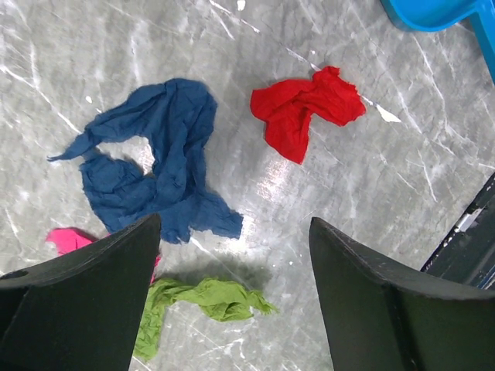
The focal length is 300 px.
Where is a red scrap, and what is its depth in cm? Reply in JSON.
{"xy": [286, 104], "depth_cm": 22.2}
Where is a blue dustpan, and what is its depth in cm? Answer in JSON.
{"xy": [428, 15], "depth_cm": 21.9}
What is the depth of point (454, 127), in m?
0.25
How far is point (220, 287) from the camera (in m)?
0.24
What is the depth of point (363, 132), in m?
0.24
